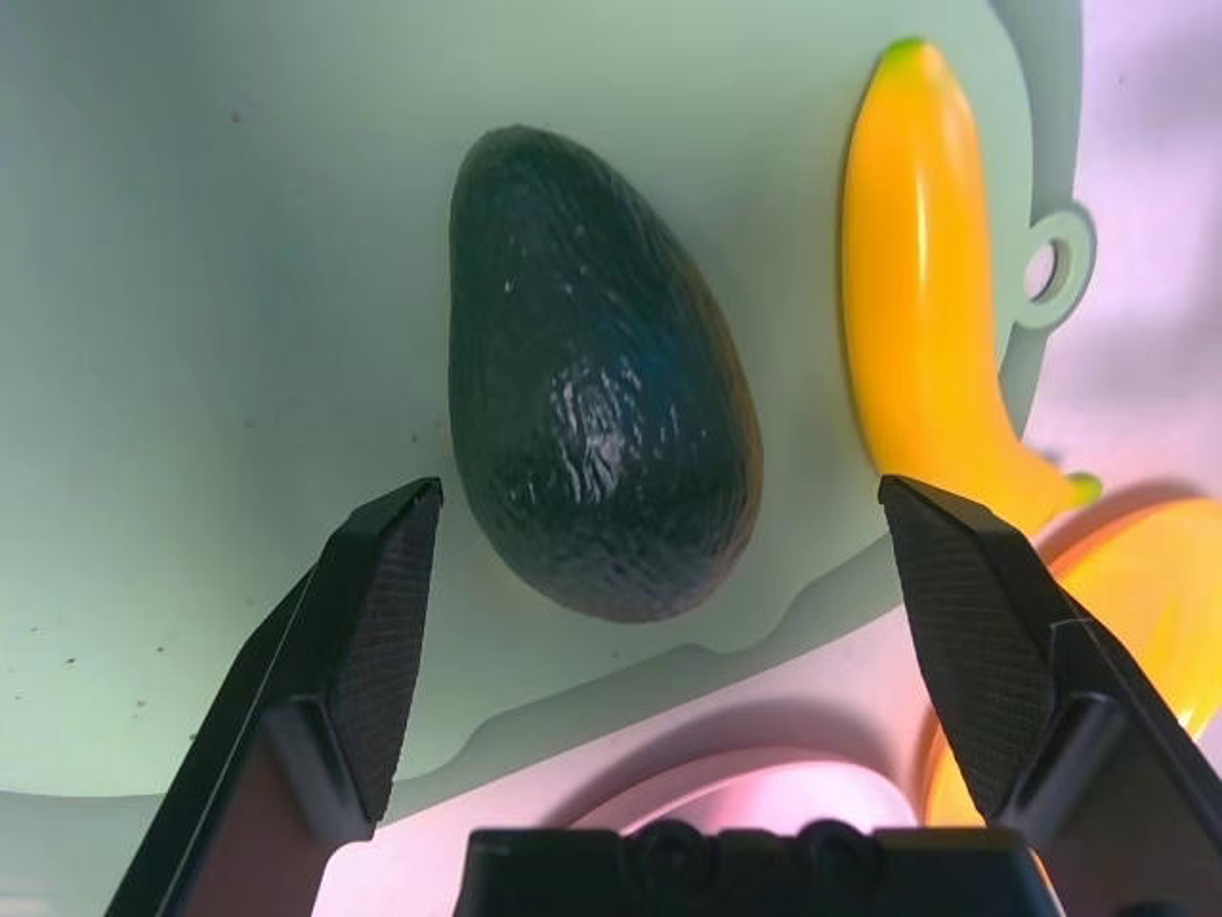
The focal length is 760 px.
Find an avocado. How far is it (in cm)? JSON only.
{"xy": [600, 447], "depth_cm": 12.8}
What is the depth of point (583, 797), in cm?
22.1
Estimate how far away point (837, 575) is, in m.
0.23
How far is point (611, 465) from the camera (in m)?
0.13
